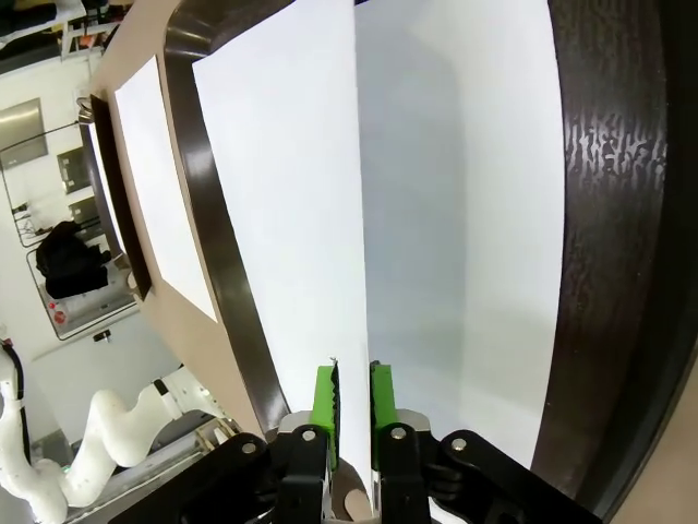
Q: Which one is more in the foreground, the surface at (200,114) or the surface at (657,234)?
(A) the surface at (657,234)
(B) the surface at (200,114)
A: (A) the surface at (657,234)
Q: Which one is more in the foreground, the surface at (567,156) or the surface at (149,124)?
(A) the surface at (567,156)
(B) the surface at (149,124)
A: (A) the surface at (567,156)
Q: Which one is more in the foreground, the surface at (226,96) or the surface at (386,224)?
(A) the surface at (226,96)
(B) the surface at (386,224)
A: (B) the surface at (386,224)
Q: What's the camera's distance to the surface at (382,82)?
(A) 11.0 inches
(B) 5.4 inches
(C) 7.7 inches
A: (B) 5.4 inches
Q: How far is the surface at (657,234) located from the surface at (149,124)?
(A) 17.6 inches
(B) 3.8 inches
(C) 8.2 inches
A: (A) 17.6 inches
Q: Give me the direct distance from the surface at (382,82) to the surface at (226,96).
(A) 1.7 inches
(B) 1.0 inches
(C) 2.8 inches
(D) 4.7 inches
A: (D) 4.7 inches
